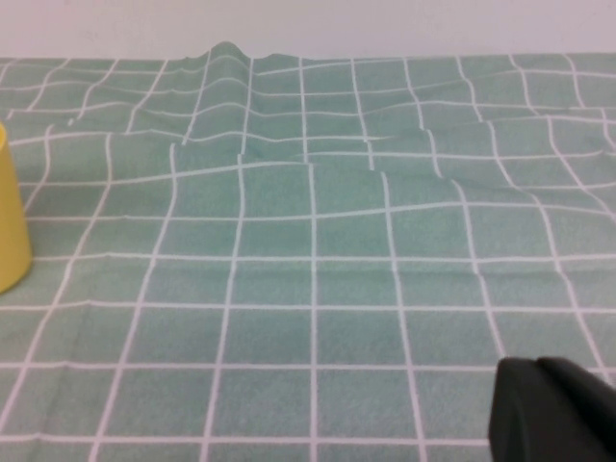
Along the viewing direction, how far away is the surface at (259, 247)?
36 centimetres

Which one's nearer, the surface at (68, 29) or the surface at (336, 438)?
the surface at (336, 438)

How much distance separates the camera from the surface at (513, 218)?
37 centimetres

